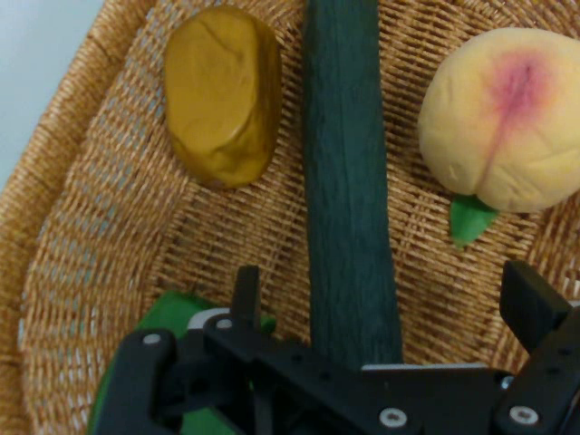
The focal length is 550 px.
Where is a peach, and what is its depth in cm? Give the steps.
Position in the image: (507, 127)
Endpoints: (498, 29), (498, 209)
Span in pixels = 209 − 29 = 180 px
Physical span ≈ 7.4 cm
Distance = focal length × physical span ÷ span in pixels = 550 × 7.4 ÷ 180 = 22.6 cm
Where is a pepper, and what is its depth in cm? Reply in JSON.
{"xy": [167, 316], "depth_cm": 21.3}
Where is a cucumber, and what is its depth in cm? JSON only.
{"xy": [349, 163], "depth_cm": 23.2}
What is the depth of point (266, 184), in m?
0.29
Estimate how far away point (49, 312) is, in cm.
25.7
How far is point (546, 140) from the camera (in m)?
0.21
